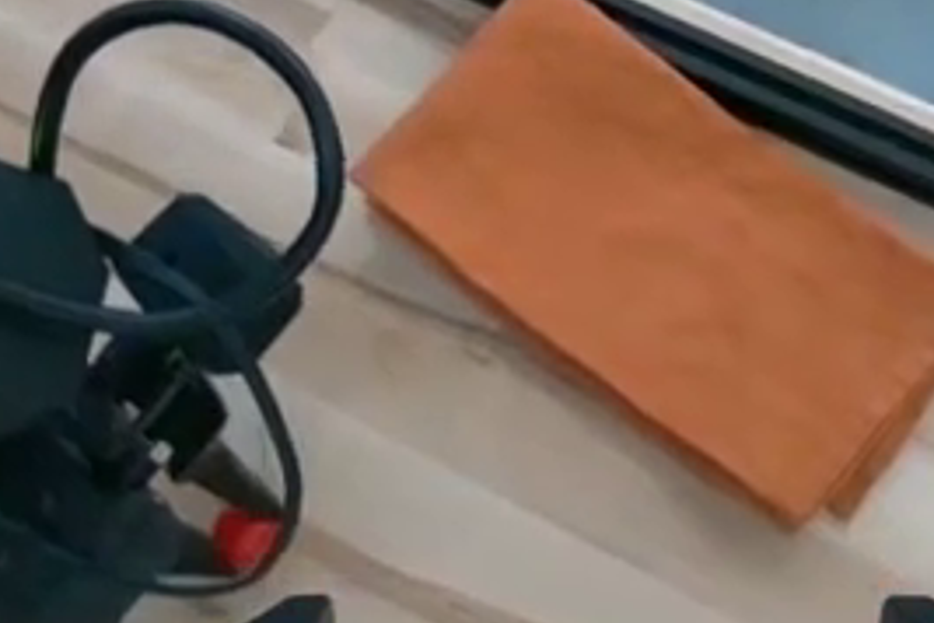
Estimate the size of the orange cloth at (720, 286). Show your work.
Physical size ≈ 22.9 cm
Edges: (440, 84), (913, 426)
Apparent size = √((913 − 440)² + (426 − 84)²) = 584 px
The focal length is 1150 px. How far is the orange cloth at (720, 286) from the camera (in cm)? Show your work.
Distance = focal length × physical size / apparent size = 1150 × 22.9 / 584 = 45.1 cm
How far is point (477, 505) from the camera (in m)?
0.445
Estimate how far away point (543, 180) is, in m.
0.457
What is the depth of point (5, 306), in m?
0.256
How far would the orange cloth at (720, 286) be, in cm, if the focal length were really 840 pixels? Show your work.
Distance = focal length × physical size / apparent size = 840 × 22.9 / 584 = 32.9 cm
